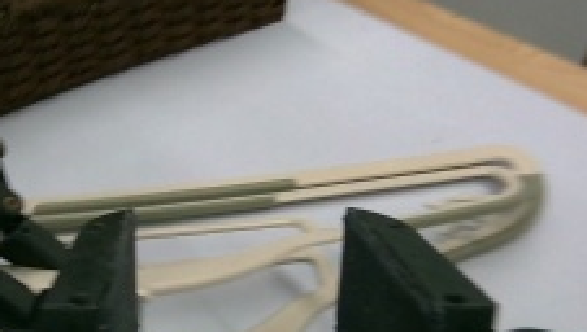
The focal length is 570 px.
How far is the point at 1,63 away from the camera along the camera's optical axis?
0.339m

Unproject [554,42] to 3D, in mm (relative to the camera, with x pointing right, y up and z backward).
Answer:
(600, 284, -1488)

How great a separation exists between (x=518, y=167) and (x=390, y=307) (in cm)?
28.1

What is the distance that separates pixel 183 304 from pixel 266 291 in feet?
0.133

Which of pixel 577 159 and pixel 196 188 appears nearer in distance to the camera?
pixel 196 188

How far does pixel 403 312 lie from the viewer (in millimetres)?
81

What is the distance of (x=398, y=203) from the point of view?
0.327 metres

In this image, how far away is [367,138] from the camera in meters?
0.371

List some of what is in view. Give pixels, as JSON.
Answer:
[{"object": "hangers", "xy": [367, 188]}]

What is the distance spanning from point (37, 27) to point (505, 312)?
1.021 ft

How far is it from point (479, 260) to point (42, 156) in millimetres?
254

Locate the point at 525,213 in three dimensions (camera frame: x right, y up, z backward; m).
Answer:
(0.118, -0.026, -0.318)

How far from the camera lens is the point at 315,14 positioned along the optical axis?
50.6 cm

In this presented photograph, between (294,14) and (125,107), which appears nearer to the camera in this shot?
(125,107)

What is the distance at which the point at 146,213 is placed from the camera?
30.0 cm

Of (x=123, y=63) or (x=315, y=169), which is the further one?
(x=123, y=63)

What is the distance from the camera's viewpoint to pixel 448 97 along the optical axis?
41.4cm

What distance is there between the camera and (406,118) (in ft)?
1.282
